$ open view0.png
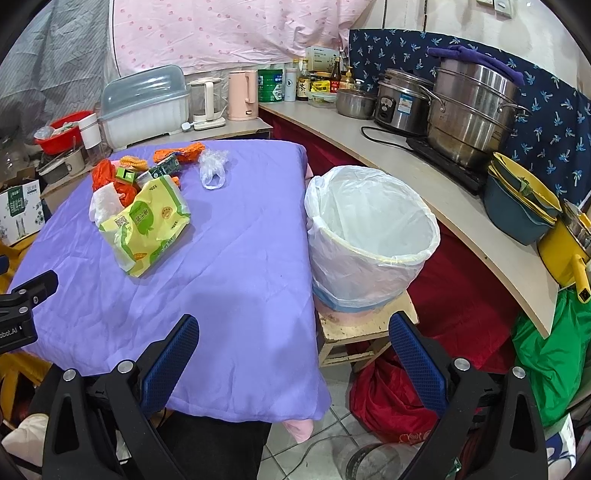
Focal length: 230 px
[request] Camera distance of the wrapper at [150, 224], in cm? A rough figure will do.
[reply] 30
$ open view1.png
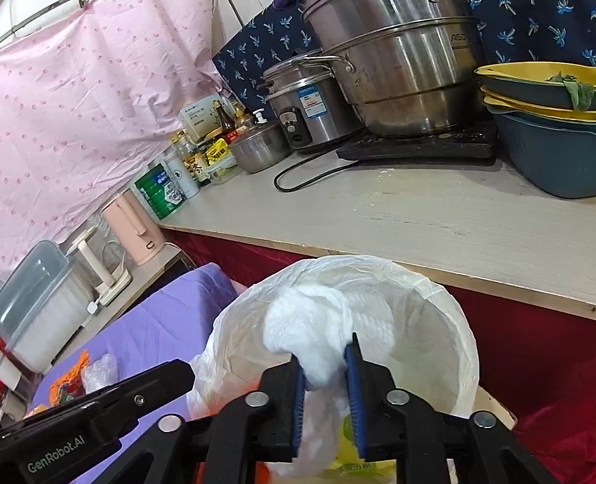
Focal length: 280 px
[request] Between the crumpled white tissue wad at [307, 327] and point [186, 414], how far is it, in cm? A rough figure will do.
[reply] 25
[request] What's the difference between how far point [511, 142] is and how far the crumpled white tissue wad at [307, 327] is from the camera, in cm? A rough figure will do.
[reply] 15
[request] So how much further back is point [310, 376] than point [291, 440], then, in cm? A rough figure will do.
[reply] 4
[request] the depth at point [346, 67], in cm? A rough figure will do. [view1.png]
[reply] 37
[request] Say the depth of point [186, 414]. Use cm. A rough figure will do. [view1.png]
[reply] 26
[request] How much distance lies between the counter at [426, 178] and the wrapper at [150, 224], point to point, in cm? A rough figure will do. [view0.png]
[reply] 60
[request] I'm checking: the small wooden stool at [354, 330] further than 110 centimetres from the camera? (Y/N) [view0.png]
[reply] N
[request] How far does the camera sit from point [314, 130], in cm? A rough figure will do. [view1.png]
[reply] 65
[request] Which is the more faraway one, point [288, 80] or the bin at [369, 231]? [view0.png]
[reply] point [288, 80]
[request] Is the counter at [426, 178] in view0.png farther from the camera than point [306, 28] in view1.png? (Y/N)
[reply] N
